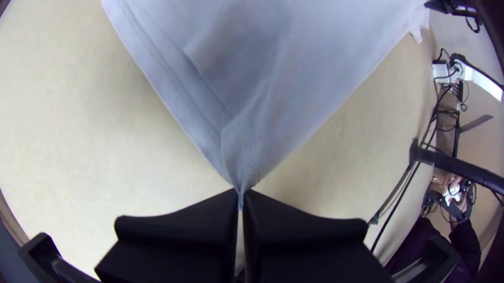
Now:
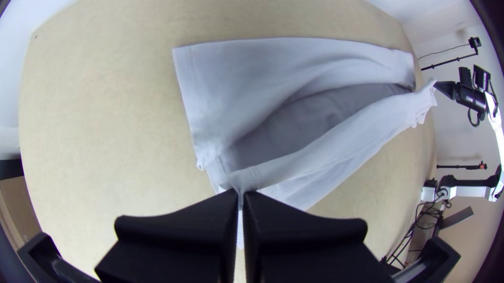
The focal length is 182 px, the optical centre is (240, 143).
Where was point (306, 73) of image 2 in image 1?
out of view
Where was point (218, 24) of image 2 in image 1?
out of view
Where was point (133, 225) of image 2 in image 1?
on the gripper
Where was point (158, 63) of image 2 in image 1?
out of view
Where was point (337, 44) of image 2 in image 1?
out of view
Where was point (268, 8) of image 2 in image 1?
out of view
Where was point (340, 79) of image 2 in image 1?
out of view
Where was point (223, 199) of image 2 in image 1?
on the gripper
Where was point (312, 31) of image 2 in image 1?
out of view
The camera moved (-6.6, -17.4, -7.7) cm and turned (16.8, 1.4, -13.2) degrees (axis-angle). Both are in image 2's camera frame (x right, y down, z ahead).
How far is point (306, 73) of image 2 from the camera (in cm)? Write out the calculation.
In image 1: out of view, so can't triangulate
Depth ~ 21.3 cm
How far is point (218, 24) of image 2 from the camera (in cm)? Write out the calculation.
In image 1: out of view, so can't triangulate
Depth ~ 19.5 cm
